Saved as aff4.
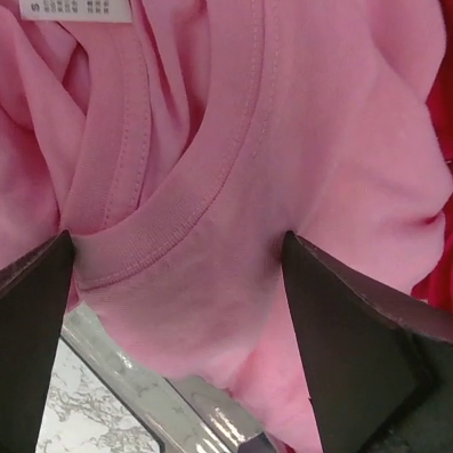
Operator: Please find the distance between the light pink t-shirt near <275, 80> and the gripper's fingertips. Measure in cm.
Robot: 6.2
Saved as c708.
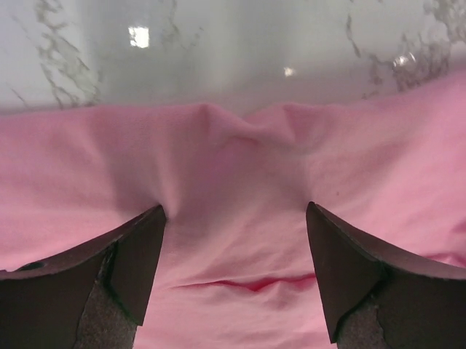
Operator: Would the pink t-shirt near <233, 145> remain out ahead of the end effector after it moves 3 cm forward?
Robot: No.
